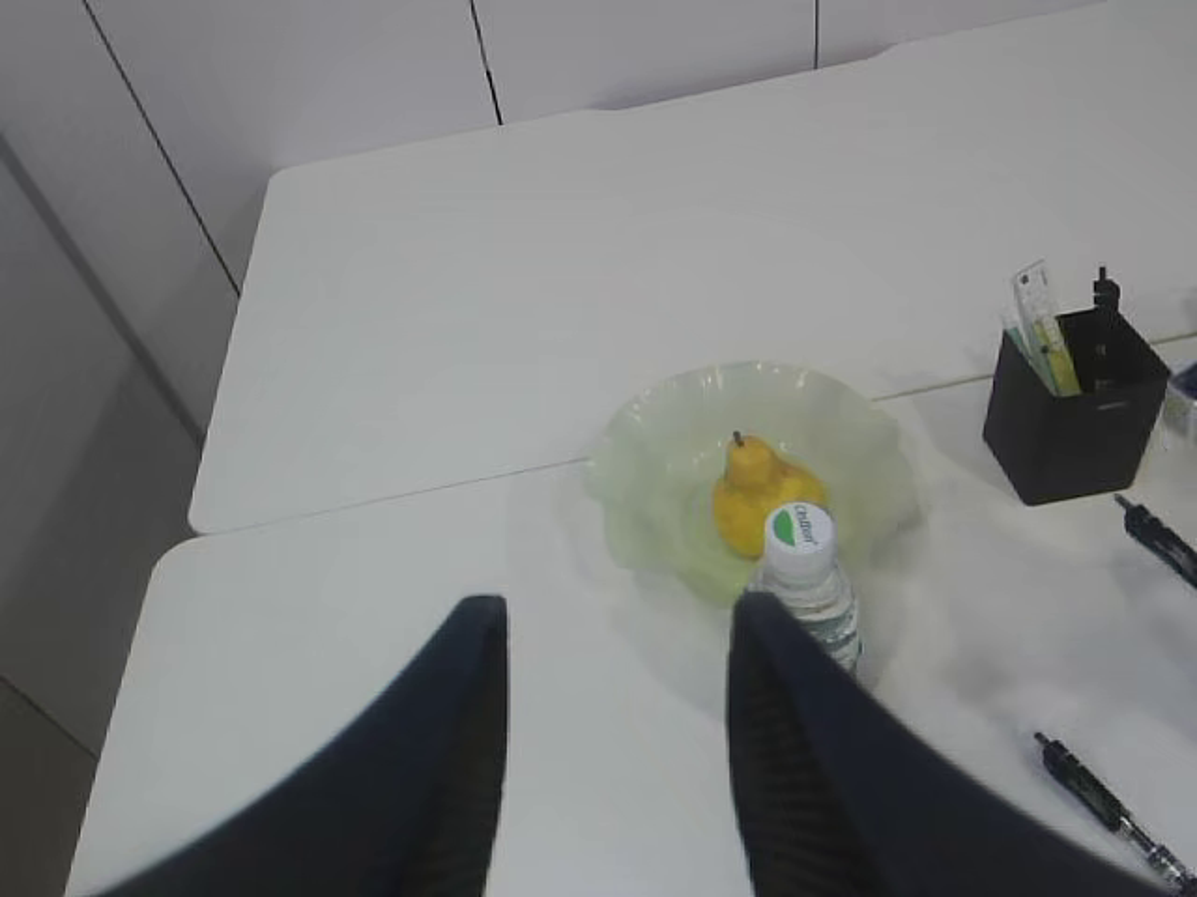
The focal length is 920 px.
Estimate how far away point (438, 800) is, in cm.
7.7
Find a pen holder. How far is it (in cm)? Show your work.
Location: (1061, 447)
Edges: (1056, 500), (1094, 309)
Size in pixels = √((1094 − 1056)² + (500 − 309)²) = 195 px
Actual size ≈ 12.8 cm
Distance from the camera = focal length × actual size / size in pixels = 920 × 12.8 / 195 = 60.4 cm
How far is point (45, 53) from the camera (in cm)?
102.9
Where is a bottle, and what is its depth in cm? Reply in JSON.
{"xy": [799, 570], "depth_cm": 41.8}
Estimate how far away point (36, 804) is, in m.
1.147
